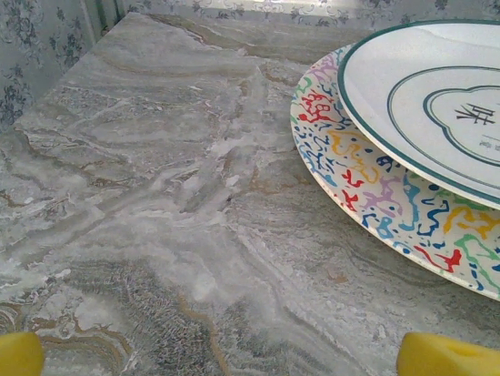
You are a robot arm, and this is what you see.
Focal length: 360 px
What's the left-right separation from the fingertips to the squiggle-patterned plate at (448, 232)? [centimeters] right: 11.2 cm
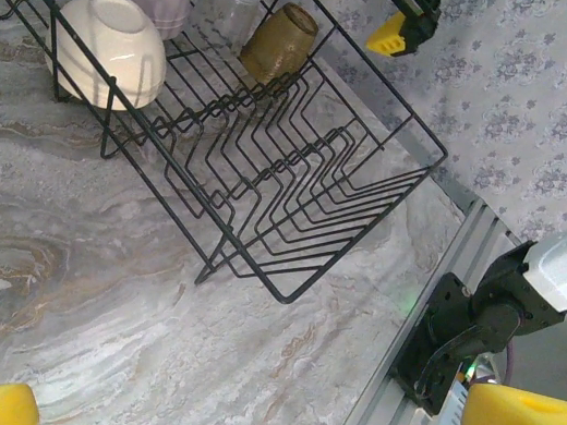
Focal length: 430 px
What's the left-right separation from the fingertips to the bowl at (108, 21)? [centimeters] left: 12.2 cm
